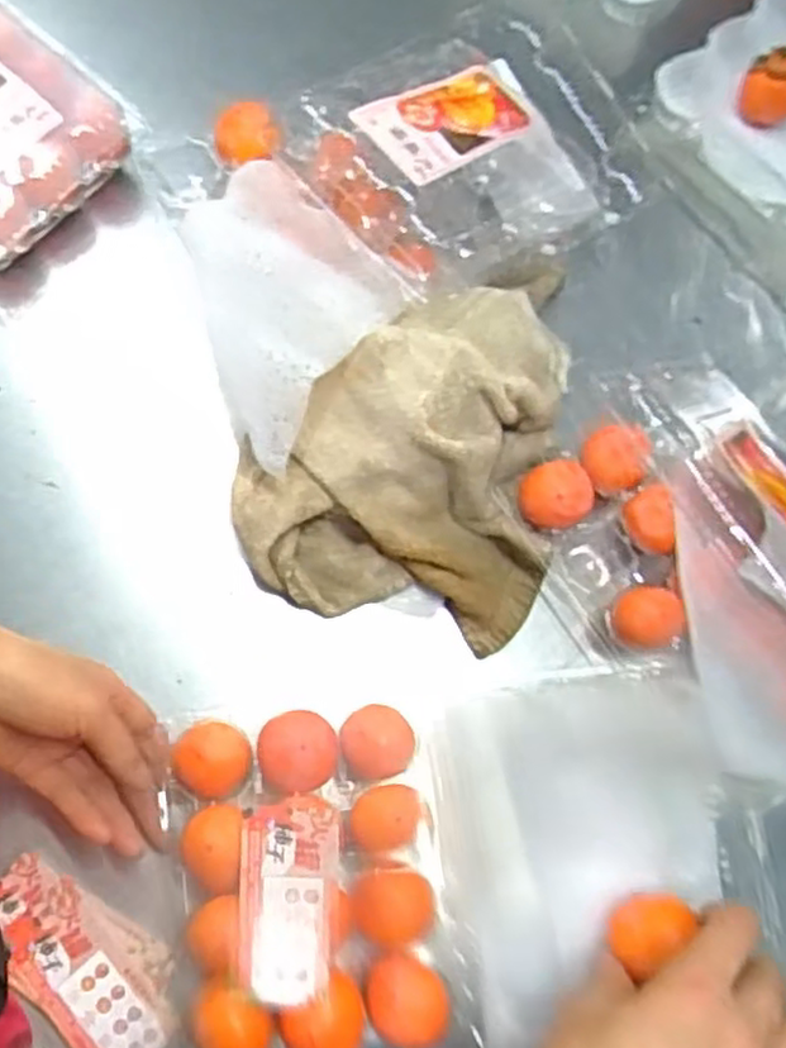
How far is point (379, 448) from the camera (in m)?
0.49
